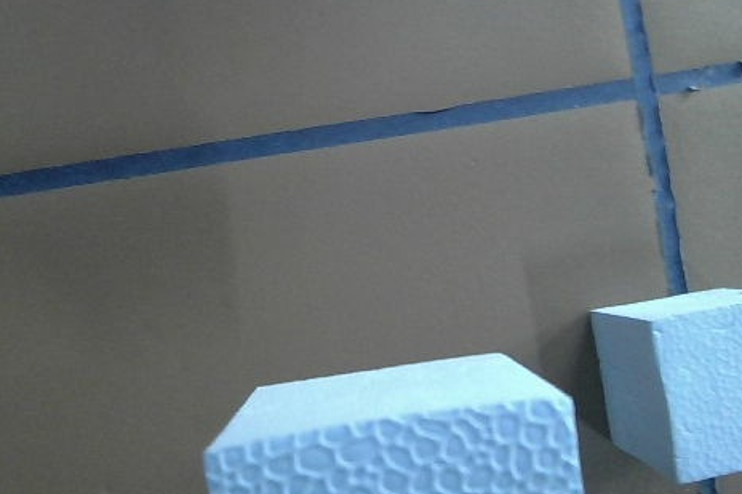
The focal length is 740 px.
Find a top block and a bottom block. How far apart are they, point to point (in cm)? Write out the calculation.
Top block: pixel (710, 382), depth ≈ 27.2 cm
Bottom block: pixel (418, 478), depth ≈ 15.9 cm
Offset across the image ≈ 11.6 cm
Depth offset = 27.2 - 15.9 = 11.3 cm
Distance = √(offset across the image² + depth offset²) = √(11.6² + 11.3²) = 16.2 cm
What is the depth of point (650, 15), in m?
0.34
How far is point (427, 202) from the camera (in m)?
0.33
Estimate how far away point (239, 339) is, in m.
0.32
